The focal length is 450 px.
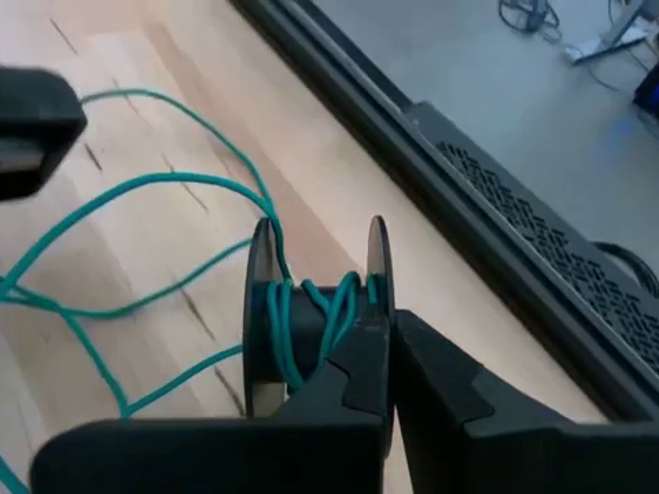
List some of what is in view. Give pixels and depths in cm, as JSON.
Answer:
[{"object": "small reel", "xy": [317, 323], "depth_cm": 11.9}]

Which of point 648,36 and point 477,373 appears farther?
point 648,36

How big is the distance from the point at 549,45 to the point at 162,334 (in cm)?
233.2

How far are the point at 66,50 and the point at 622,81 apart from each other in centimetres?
236.1

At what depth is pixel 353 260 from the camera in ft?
0.69

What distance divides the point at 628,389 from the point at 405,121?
16.8 cm

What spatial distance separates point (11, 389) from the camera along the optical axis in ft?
0.50

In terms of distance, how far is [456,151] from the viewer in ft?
1.79

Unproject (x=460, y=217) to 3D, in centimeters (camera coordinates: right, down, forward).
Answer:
(6.5, -1.5, 21.8)

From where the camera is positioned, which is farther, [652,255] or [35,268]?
[652,255]

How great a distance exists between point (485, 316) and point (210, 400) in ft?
0.41

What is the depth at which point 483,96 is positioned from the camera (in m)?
1.66

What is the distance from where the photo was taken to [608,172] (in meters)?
1.57

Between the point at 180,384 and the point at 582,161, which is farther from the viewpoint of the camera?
the point at 582,161

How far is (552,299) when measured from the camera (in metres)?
0.20

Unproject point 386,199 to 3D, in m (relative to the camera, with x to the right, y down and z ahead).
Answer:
(0.030, -0.025, 0.234)

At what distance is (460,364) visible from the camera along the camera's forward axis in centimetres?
7.3

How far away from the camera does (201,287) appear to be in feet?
0.61
